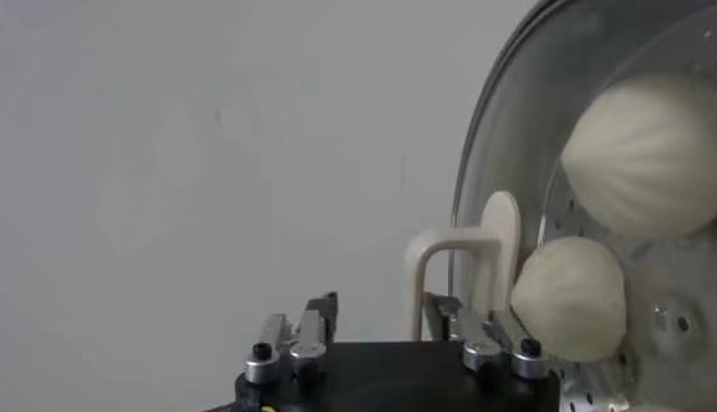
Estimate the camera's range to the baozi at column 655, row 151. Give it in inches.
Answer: 6.8in
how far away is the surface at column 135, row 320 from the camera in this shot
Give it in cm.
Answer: 48.0cm
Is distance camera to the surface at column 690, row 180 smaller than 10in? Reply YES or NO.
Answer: YES
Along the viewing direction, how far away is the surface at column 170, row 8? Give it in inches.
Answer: 17.7in
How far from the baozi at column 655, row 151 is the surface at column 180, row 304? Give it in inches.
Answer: 18.9in
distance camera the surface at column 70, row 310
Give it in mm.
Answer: 477mm
